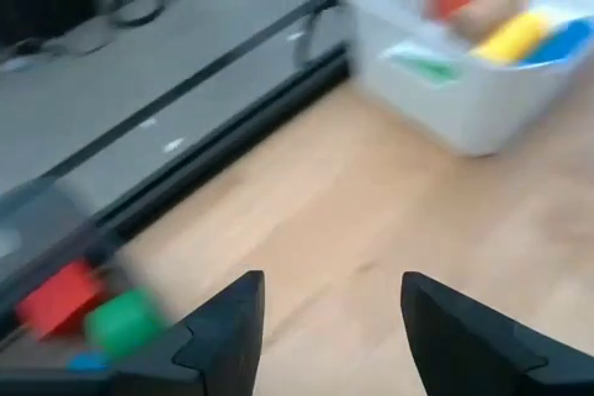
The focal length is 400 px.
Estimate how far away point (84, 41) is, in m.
1.857
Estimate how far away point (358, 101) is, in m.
0.309
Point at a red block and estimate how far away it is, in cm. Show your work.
Position in the image: (52, 310)
Edge pixels: (45, 281), (80, 325)
Size in the image = sqrt((80 - 45)^2 + (325 - 281)^2) = 56 px
Real size: about 3.4 cm
Depth = focal length * real size / size in the image = 400 * 3.4 / 56 = 24.3 cm
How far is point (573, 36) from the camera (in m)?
0.267
